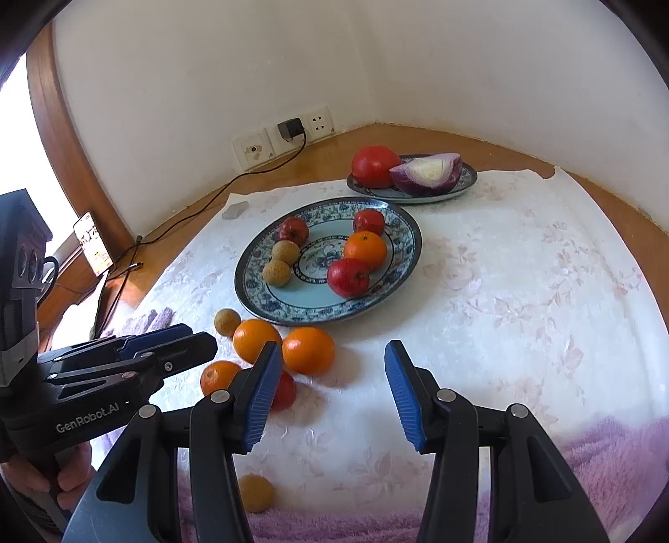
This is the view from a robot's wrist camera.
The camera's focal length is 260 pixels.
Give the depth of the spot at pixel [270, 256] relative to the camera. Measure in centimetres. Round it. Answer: 26
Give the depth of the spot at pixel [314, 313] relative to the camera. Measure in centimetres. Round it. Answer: 19
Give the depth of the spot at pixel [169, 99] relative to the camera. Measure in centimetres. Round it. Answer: 38
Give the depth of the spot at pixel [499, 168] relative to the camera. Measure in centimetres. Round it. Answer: 32
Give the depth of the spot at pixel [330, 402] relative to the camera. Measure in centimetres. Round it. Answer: 15
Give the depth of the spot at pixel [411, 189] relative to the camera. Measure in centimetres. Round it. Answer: 25
